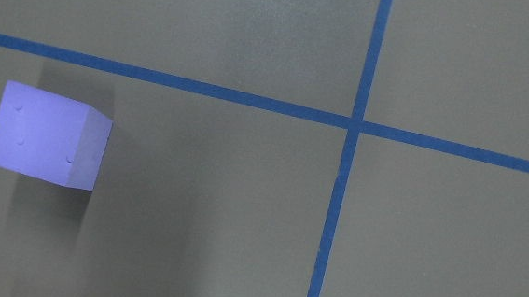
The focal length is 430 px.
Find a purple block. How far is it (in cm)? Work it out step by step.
Location: (48, 136)
Opposite edges: (37, 177), (61, 96)
Apparent span = √((61 - 37)² + (177 - 96)²) = 84 px
Real span ≈ 5.9 cm
Depth = focal length · real span / apparent span = 430 · 5.9 / 84 = 30.2 cm
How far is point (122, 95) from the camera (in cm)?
36.3
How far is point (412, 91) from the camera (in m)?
0.36
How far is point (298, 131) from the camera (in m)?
0.36
